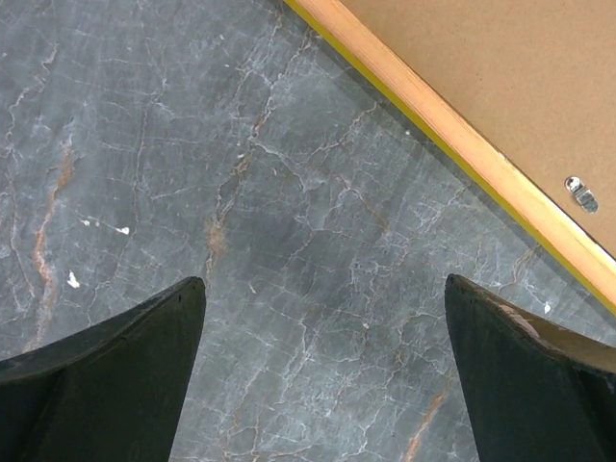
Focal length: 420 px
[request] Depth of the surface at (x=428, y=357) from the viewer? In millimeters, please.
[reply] Estimated at 248 millimeters.
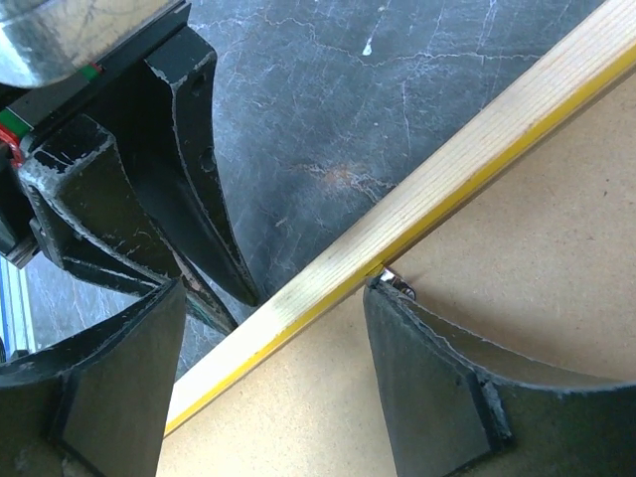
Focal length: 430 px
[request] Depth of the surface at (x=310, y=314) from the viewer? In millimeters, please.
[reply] Estimated at 166 millimeters.
